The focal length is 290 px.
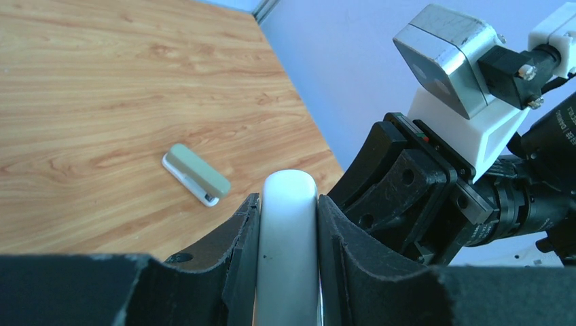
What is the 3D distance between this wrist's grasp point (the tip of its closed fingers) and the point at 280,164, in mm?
477

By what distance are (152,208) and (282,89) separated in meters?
0.481

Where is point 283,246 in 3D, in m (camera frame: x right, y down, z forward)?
(-0.004, 0.035, 0.125)

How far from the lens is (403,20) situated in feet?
2.221

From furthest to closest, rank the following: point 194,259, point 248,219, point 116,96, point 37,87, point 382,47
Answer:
point 382,47
point 116,96
point 37,87
point 248,219
point 194,259

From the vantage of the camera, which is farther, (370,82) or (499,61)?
(370,82)

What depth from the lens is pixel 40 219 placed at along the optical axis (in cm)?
31.0

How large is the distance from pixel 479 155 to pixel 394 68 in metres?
0.644

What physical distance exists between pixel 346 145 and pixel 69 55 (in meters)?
0.639

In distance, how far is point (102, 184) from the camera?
14.47 inches

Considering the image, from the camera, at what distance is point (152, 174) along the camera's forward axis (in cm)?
41.9

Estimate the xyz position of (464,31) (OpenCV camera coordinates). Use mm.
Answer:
(67, -52, 114)

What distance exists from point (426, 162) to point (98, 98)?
1.461 ft

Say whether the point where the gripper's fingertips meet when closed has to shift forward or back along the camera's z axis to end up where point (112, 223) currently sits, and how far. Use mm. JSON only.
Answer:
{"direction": "forward", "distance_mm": 205}

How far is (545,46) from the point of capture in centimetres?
11.2

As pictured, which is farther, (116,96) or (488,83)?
(116,96)

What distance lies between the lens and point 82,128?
0.380 meters

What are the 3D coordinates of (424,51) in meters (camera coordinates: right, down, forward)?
(0.055, -0.048, 0.122)

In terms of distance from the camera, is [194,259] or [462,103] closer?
[194,259]

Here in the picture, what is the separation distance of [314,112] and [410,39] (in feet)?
2.439

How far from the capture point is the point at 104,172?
1.231ft

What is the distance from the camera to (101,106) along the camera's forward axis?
41.2 centimetres

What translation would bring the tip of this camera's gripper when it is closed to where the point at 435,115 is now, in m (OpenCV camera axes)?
(0.076, -0.044, 0.004)

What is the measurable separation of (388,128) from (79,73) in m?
0.448

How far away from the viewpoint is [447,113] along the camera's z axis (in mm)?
146

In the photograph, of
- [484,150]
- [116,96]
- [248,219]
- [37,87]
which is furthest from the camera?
[116,96]

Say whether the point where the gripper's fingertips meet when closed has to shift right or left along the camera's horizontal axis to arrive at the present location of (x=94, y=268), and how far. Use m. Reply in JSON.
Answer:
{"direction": "left", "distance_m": 0.021}
